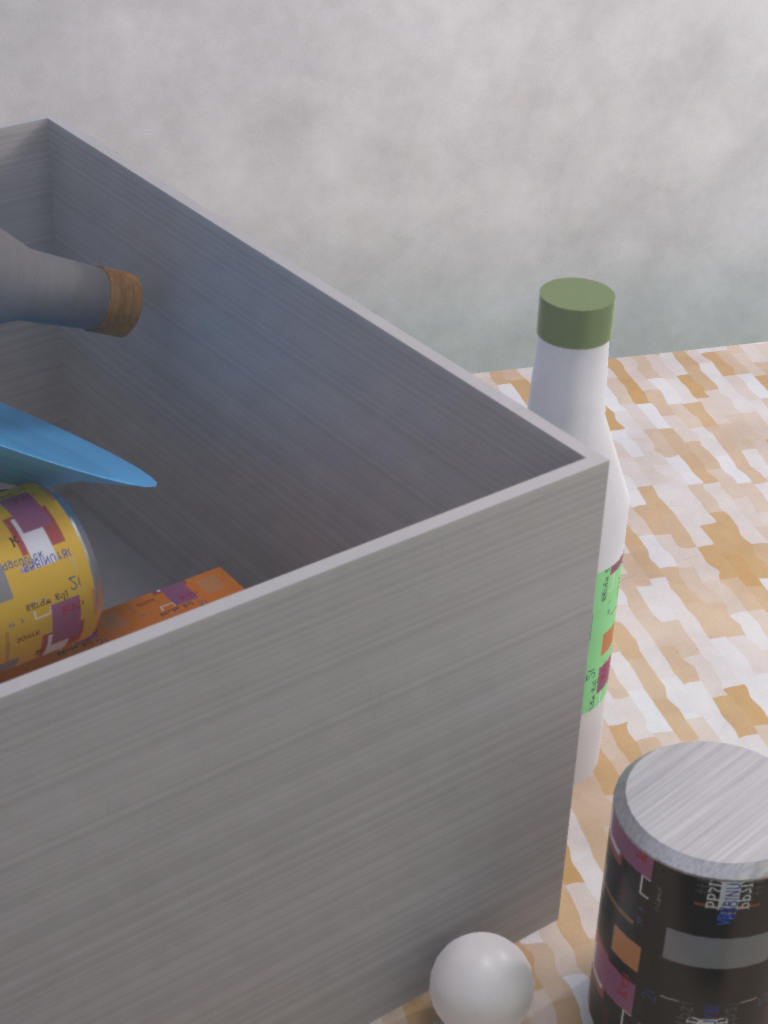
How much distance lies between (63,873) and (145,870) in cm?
3.2

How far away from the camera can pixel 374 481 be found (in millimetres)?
783

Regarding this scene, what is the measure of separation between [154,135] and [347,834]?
588mm

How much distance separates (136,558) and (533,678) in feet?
1.147

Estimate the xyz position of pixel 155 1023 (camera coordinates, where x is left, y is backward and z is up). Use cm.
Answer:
(7.8, -65.1, -17.5)

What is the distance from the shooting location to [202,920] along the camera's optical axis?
2.105ft

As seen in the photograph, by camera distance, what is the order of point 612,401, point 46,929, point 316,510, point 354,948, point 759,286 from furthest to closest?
point 759,286
point 612,401
point 316,510
point 354,948
point 46,929

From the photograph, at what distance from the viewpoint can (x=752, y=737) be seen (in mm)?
887

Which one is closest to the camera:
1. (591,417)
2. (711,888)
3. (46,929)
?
(46,929)

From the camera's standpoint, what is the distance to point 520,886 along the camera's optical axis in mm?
754

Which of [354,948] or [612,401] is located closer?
[354,948]

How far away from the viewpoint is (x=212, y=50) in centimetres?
111.6

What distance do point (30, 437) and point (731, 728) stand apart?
0.351m

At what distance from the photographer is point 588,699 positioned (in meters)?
0.830

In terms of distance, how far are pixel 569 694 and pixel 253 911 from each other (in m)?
0.146

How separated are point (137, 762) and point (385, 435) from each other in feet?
0.729

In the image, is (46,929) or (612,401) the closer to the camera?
(46,929)

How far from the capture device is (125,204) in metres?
0.885

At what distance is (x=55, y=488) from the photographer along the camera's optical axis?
1.029 metres

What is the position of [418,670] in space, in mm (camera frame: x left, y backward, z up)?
(-12, -652, -54)

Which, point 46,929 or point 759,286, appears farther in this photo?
point 759,286

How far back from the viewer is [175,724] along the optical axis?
59.0 cm

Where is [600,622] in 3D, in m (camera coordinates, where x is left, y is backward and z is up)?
(-0.092, -0.810, -0.047)
